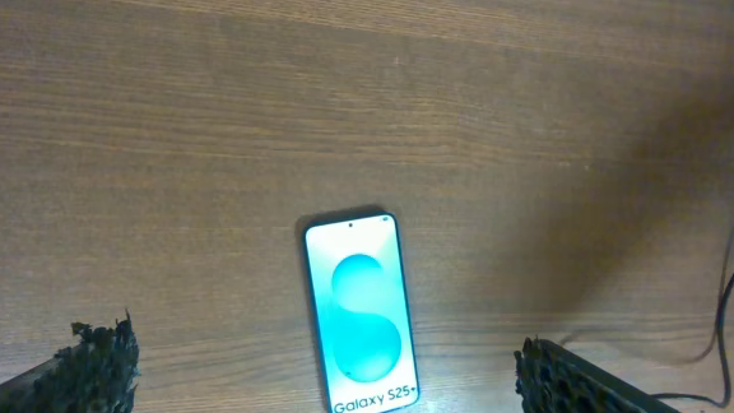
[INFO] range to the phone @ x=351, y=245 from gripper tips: 22.4 centimeters
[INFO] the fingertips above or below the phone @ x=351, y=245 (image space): below
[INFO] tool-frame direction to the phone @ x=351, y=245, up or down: down
